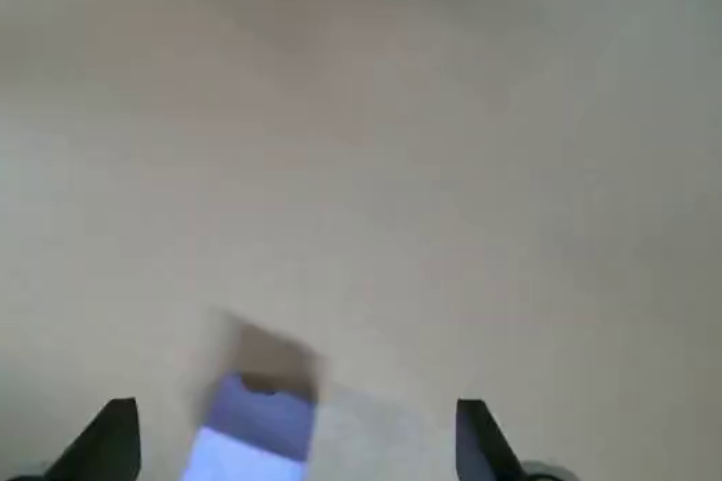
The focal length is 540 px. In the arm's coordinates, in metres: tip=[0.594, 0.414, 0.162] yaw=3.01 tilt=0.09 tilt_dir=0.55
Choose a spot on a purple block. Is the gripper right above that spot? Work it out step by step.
Purple block: at (250, 465)
Going straight down, the gripper lands at: (336, 264)
Offset right in the image ≈ -0.044 m
Offset up in the image ≈ -0.100 m
Image right, in the arm's axes = (cos(yaw), sin(yaw)) = (cos(3.01), sin(3.01)) = (-0.991, 0.131)
Image up, in the arm's axes = (-sin(yaw), cos(yaw)) = (-0.131, -0.991)
Move = offset right × image right + offset up × image up = -0.044 × (-0.991, 0.131) + (-0.100) × (-0.131, -0.991) = (0.057, 0.093) m
Goal = tip + move = (0.594, 0.414) + (0.057, 0.093) = (0.651, 0.507) m
Distance to move = √(0.057² + 0.093²) = 0.109 m
Lined up (within 0.02 m)? 0.109 ≥ 0.02, so no
